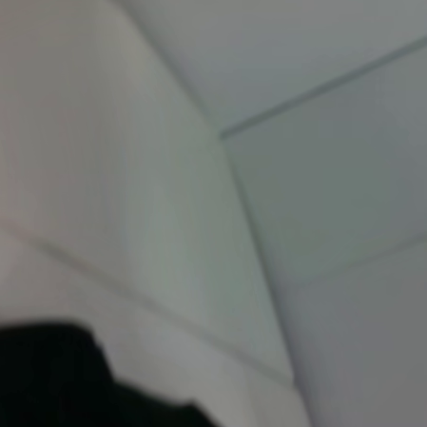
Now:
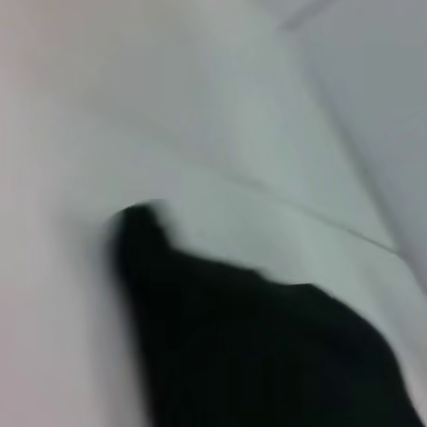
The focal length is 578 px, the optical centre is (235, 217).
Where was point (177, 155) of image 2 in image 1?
[45, 277]
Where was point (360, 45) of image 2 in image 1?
[287, 167]
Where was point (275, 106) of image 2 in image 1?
[185, 219]
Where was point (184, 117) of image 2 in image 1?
[70, 229]
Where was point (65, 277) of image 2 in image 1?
out of view
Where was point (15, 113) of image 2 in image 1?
out of view
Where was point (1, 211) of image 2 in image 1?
out of view
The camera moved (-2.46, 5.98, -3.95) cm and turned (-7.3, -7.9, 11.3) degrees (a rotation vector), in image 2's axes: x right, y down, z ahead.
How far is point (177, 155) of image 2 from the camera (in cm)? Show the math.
In image 1: (45, 277)
Lens distortion: small
With the camera's turn undone = (45, 277) rotated by (7.3, 7.9, -11.3) degrees = (138, 230)
Parallax in y = 230 − 155 = 75 px
Pixels from centre = 230 − 217 = 13 px
Depth = (focal length × move down − pixels from centre × move ahead) / parallax = (578 × 5.98 − 13 × (-3.95)) / 75 = (3456.44 − (-51.35)) / 75 = 3507.79 / 75 = 46.8 cm
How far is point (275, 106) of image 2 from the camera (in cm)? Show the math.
In image 1: (185, 219)
Lens distortion: small
With the camera's turn undone = (185, 219) rotated by (7.3, 7.9, -11.3) degrees = (258, 147)
Parallax in y = 147 − 106 = 41 px
Pixels from centre = 147 − 217 = -70 px
Depth = (focal length × move down − pixels from centre × move ahead) / parallax = (578 × 5.98 − (-70) × (-3.95)) / 41 = (3456.44 − 276.5) / 41 = 3179.94 / 41 = 77.6 cm
